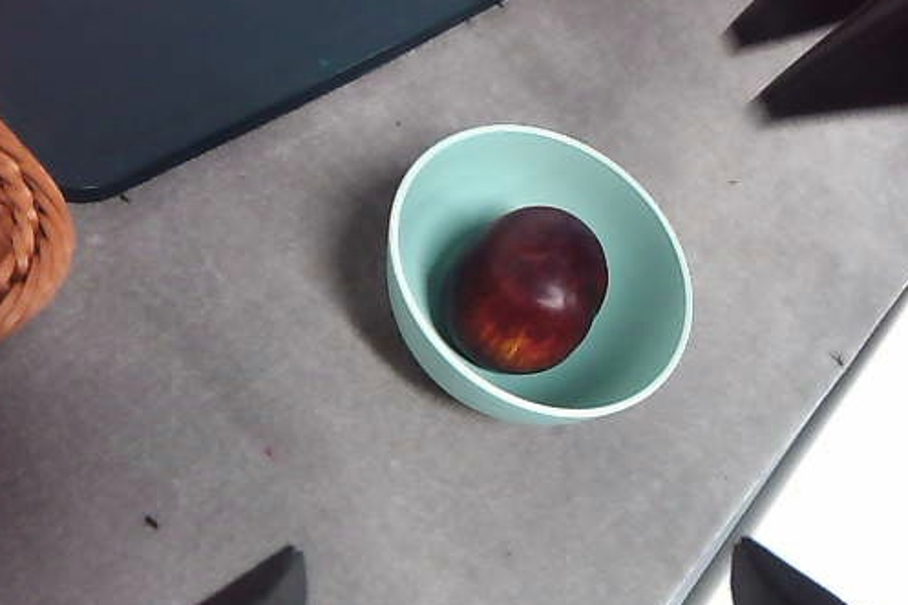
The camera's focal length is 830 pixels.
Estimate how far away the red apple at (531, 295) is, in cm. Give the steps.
Actual size ≈ 5.3 cm
Opposite edges: (476, 246), (582, 341)
Apparent size = √((582 − 476)² + (341 − 246)²) = 142 px
Distance from the camera = focal length × actual size / apparent size = 830 × 5.3 / 142 = 31.0 cm
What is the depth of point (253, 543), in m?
0.280
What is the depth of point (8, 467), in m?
0.260
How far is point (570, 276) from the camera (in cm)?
30.2
